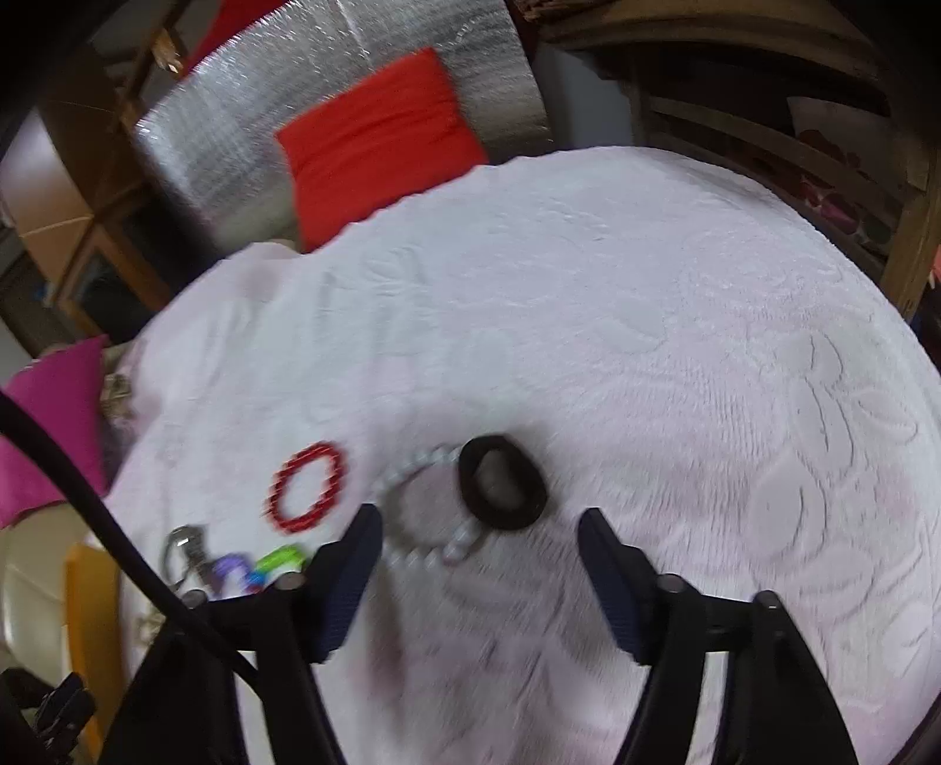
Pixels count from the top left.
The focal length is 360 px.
In camera coordinates, the black scrunchie has a depth of 6.4 in.
The black scrunchie is approximately 1.4 in in width.
